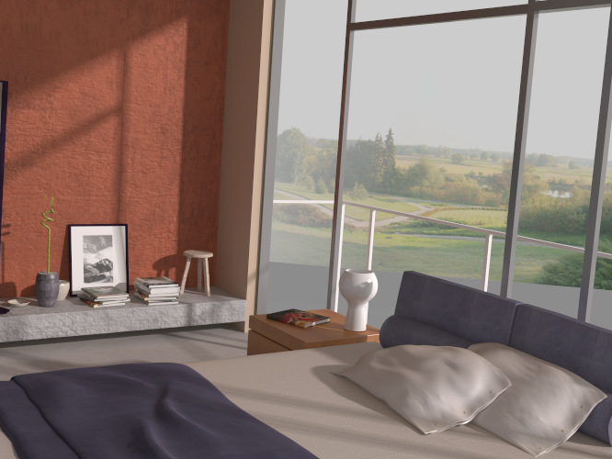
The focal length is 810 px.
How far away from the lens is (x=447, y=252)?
23.2 metres

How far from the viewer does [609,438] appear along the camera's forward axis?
3.03m

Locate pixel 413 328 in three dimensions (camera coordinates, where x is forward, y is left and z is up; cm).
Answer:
(403, -53, -49)

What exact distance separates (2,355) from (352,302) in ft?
8.55

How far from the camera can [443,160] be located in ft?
75.2

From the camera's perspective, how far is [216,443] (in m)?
2.79

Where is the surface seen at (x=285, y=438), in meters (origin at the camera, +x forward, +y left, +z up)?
(2.95, 0.07, -0.75)

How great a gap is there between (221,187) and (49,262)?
63.5 inches

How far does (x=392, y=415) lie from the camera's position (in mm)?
3278

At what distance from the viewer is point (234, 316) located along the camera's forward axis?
6.58 metres

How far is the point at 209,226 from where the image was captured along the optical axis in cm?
700

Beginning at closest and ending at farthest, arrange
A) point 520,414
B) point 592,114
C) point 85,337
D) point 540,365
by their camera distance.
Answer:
point 520,414
point 540,365
point 85,337
point 592,114

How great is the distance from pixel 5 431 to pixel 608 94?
9.71ft

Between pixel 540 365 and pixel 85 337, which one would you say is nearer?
pixel 540 365

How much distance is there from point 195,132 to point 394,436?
4256mm

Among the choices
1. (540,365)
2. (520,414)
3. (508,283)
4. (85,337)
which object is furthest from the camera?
(85,337)

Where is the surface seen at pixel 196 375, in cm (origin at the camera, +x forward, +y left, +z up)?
(359, 48, -64)

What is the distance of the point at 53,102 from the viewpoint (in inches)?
243

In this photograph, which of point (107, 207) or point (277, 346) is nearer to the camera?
point (277, 346)

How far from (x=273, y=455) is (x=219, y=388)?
773 millimetres

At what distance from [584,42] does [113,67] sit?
18.6 metres

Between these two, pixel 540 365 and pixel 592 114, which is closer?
pixel 540 365

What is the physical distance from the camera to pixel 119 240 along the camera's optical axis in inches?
258
